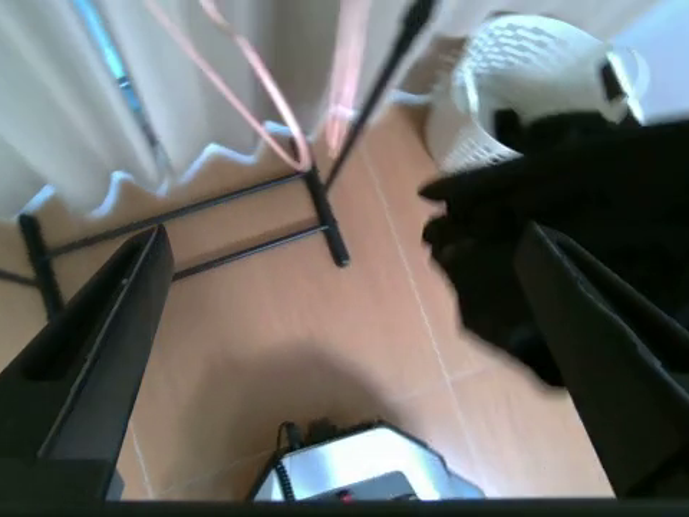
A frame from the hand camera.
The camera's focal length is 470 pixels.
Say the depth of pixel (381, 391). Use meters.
I'd say 1.297 m.
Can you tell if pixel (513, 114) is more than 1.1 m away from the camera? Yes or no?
Yes.
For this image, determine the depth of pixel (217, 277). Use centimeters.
That's 126.2 cm.
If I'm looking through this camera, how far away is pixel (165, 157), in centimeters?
The depth is 110.5 cm.
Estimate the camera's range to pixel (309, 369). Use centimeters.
Looks like 126.8 cm.
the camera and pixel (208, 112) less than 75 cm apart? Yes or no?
No.
